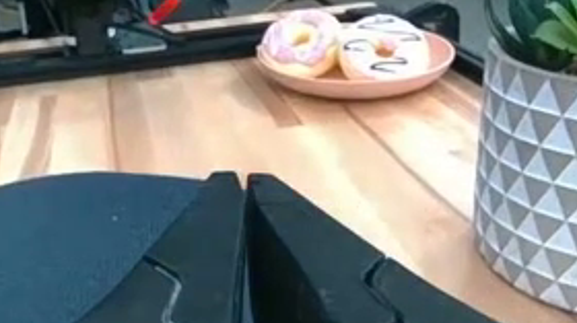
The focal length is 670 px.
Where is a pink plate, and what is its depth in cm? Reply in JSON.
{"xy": [332, 87], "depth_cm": 61.8}
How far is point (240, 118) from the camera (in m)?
0.61
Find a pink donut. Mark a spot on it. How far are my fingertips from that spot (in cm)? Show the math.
Where the fingertips would meet: at (254, 209), depth ≈ 10.9 cm
Pink donut: at (301, 38), depth ≈ 68.1 cm
Forward = object depth - fingertip depth = 68.1 - 10.9 = 57.2 cm
Right of the fingertips ≈ 10.3 cm
Down from the fingertips ≈ -7.7 cm
Total distance = √(forward² + right² + down²) = √(57.2² + 10.3² + (-7.7)²) = 58.6 cm
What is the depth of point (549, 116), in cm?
31.8
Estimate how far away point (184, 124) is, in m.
0.61
